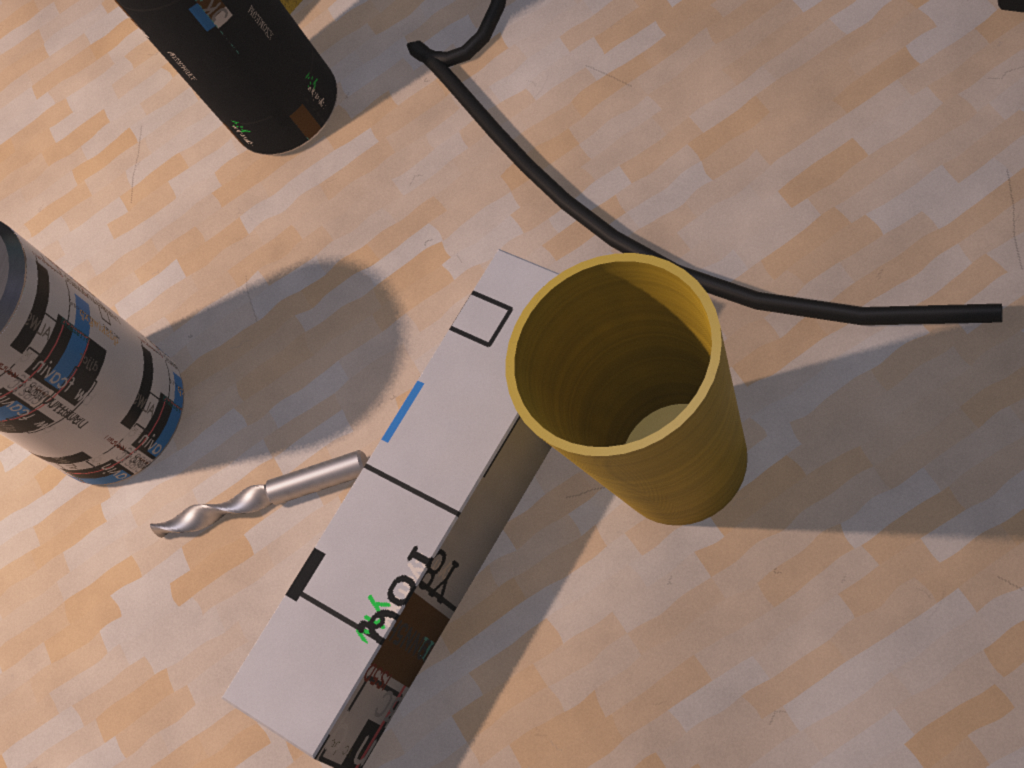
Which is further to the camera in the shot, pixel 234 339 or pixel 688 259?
pixel 234 339

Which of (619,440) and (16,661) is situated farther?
(16,661)

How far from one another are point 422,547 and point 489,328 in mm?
87

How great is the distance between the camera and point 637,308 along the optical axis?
523 mm

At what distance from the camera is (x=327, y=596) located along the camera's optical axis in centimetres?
55.4

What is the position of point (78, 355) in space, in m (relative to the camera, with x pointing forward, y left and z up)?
(0.585, 0.165, 0.011)

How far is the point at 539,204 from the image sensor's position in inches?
25.16

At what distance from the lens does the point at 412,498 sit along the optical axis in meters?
0.559

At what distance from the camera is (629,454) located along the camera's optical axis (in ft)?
1.553

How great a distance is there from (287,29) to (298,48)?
1.1 cm

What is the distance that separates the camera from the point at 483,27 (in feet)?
2.227

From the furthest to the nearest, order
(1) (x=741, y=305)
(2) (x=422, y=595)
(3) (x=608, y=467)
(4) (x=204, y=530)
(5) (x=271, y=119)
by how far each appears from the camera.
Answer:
(5) (x=271, y=119) > (4) (x=204, y=530) > (1) (x=741, y=305) > (2) (x=422, y=595) > (3) (x=608, y=467)

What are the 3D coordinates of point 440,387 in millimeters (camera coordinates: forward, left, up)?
(574, 27, -1)

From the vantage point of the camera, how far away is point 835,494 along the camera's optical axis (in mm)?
547

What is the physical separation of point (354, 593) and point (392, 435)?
61 mm

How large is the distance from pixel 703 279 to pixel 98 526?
0.893 feet

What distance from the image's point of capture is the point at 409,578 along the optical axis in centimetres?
54.6
